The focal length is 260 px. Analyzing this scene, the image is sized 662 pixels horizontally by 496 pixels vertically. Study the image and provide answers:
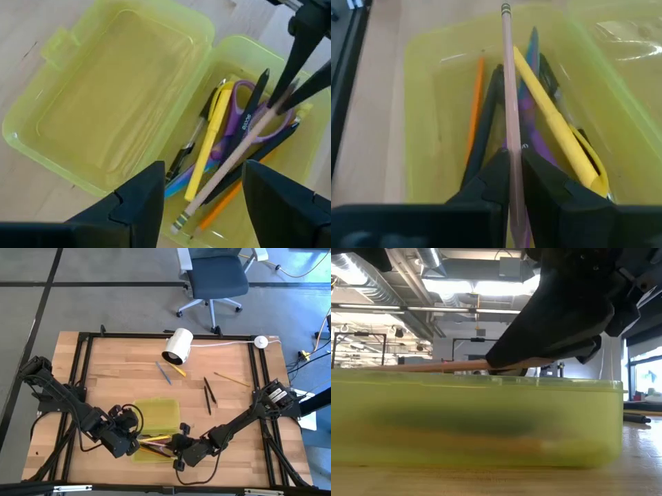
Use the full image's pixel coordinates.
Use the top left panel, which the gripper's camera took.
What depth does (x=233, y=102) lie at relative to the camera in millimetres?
283

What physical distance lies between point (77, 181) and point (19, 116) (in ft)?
0.29

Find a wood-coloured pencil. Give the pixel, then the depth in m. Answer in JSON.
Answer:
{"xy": [234, 160], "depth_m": 0.254}

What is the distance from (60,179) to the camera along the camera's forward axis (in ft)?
0.83

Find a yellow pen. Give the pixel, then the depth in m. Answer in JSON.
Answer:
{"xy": [210, 143], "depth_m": 0.260}

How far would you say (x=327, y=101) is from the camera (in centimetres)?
28.6

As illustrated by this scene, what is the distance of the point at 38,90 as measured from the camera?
0.27 m

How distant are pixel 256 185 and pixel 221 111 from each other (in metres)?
0.19

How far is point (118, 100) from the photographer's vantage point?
0.28 meters

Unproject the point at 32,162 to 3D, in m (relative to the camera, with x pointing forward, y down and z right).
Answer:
(0.256, 0.038, -0.132)

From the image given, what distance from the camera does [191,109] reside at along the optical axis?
0.936 ft

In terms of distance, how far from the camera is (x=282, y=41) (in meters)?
0.33

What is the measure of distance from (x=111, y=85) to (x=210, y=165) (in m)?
0.14

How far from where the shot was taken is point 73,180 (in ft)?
0.83

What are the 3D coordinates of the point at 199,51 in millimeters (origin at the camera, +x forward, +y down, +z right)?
(308, -87, 41)

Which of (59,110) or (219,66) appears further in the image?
(219,66)

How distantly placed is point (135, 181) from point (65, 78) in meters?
0.23

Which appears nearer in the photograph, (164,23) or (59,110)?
(59,110)

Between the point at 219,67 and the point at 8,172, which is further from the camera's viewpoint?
the point at 219,67
